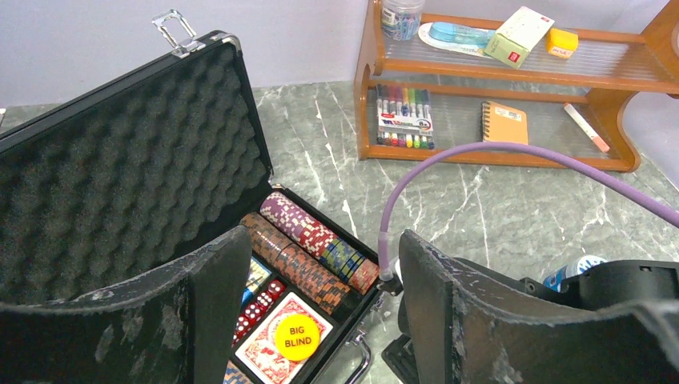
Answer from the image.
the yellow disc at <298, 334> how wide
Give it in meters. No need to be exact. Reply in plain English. A grasp on the yellow disc at <298, 334> requires a jaw opening of about 0.05 m.
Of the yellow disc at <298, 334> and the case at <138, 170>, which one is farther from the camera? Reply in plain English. Of the case at <138, 170> and the yellow disc at <298, 334>, the one with the larger depth is the yellow disc.
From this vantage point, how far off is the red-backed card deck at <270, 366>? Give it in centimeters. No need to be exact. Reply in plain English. The red-backed card deck at <270, 366> lies at roughly 37 cm from the camera.
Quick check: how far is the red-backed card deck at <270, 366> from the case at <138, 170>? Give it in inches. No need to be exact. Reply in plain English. Measured in 3D, the distance from the red-backed card deck at <270, 366> to the case at <138, 170> is 10 in.
